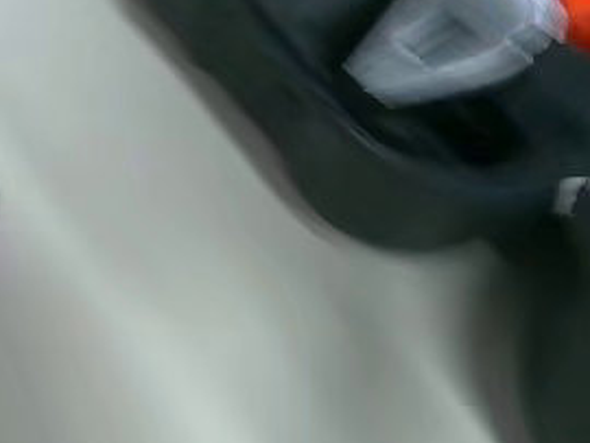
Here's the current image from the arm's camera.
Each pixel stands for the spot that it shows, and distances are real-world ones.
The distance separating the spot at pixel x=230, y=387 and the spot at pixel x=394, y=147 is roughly 0.048 m.
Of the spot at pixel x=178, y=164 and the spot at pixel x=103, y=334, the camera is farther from the spot at pixel x=178, y=164.
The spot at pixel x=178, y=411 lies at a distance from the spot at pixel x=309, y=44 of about 0.062 m.
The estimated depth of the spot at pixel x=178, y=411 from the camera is 0.126 m.
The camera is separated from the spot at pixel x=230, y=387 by 0.131 m.
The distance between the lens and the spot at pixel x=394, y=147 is 0.146 m.
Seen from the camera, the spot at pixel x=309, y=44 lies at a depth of 0.142 m.
